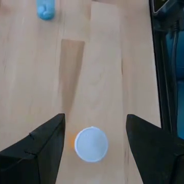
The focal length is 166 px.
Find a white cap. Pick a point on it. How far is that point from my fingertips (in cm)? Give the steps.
Where the fingertips would meet: at (99, 122), depth ≈ 11.0 cm
White cap: at (91, 144), depth ≈ 13.0 cm
Ahead = object depth - fingertip depth = 13.0 - 11.0 = 2.0 cm
Right of the fingertips ≈ -0.4 cm
Down from the fingertips ≈ 2.1 cm
Distance = √(ahead² + right² + down²) = √(2.0² + (-0.4)² + 2.1²) = 2.9 cm
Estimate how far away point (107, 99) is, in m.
0.216
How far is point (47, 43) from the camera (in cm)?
22.1
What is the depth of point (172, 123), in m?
0.222
